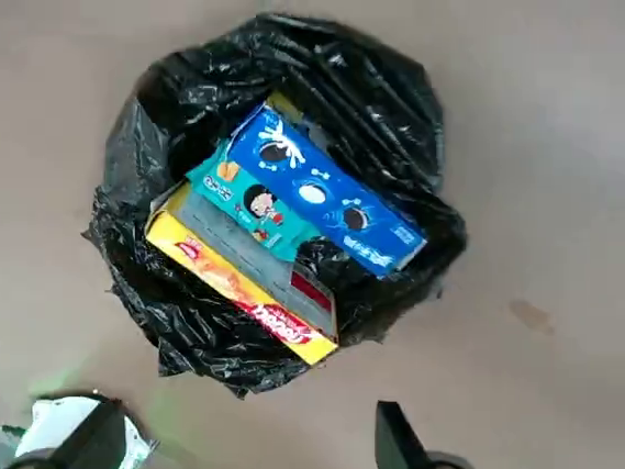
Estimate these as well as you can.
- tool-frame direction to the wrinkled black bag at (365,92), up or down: up
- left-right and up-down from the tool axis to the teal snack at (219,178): left by 4.5 centimeters and up by 10.2 centimeters
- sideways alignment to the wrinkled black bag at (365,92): right by 7.4 centimeters
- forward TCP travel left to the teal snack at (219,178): 23.4 centimeters
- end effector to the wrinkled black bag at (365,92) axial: 19.3 centimeters
